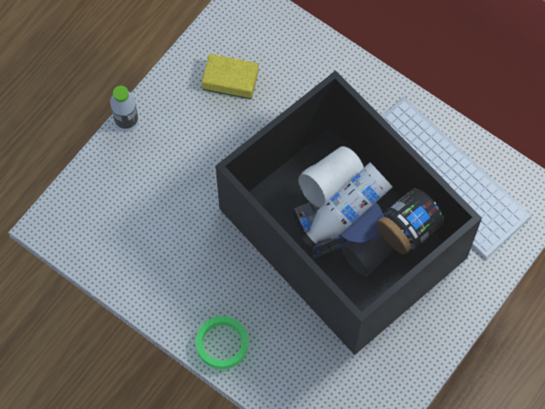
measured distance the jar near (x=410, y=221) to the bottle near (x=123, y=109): 2.0 feet
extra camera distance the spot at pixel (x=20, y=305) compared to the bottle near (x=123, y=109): 2.2 feet
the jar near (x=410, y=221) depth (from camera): 9.0 feet
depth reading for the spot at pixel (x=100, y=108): 12.4 feet
